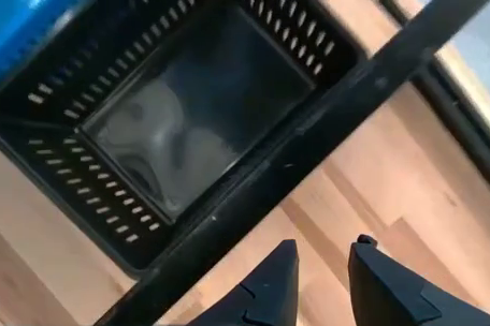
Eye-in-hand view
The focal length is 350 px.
With 12 o'clock as straight ahead, which is closer to the direction of the top blue basket @ x=9, y=25 for a viewer in front of the camera looking back at it: 9 o'clock or 3 o'clock? Answer: 3 o'clock
Compared with the left side of the image, does the right side show more or less of the black basket @ x=166, y=85? Answer: less
